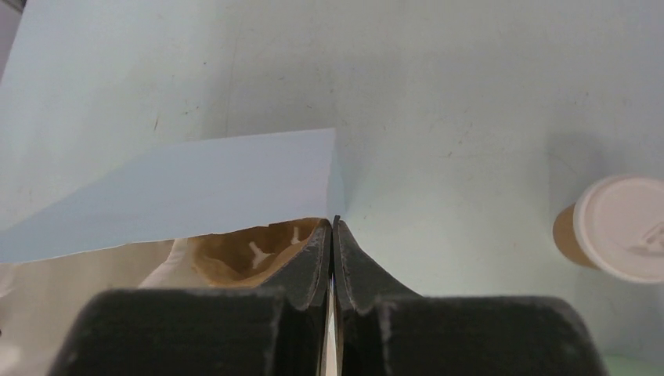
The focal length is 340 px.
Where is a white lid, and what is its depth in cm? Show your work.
Pixel: (618, 209)
Opposite edges: (618, 176), (618, 276)
Size in the image = 276 - 176 = 100 px
Physical size ≈ 8.3 cm
Distance = focal length * physical size / size in the image = 340 * 8.3 / 100 = 28.2 cm
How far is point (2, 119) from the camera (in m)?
0.552
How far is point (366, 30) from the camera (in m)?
0.470
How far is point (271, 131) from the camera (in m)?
0.460
